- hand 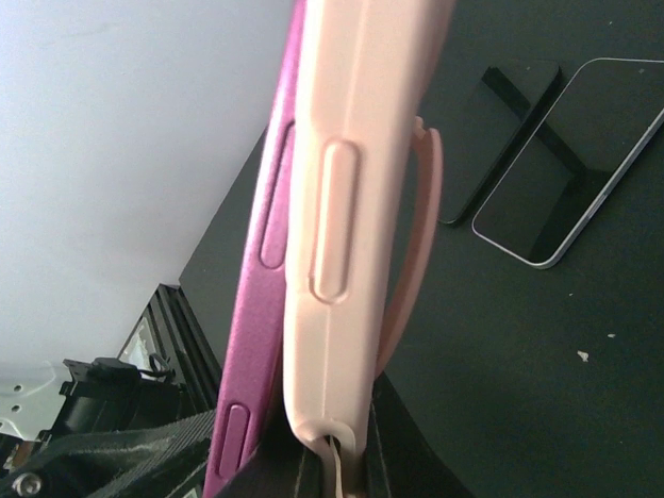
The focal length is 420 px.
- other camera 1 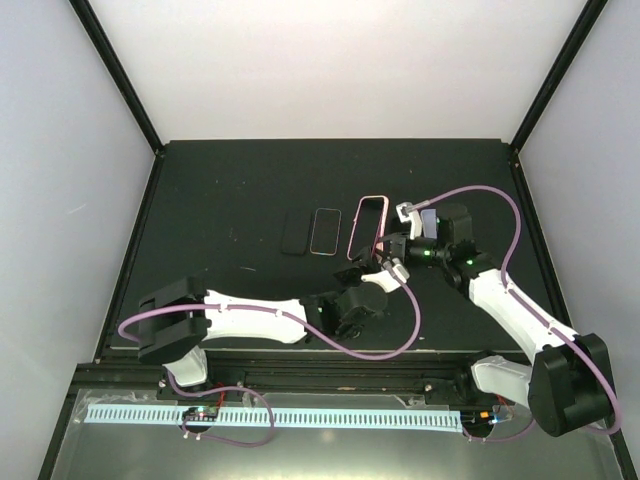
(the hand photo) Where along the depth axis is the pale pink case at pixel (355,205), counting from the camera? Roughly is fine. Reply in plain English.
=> The camera is separated from the pale pink case at pixel (355,205) by 47 mm.
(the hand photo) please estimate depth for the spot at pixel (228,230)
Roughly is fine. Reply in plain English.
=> The depth of the spot at pixel (228,230) is 650 mm.
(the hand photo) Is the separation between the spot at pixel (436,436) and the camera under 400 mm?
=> yes
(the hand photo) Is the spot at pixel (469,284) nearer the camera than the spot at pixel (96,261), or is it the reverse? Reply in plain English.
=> When the spot at pixel (469,284) and the spot at pixel (96,261) are compared by distance to the camera, the closer is the spot at pixel (469,284).
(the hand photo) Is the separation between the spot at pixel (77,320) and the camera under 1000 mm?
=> yes
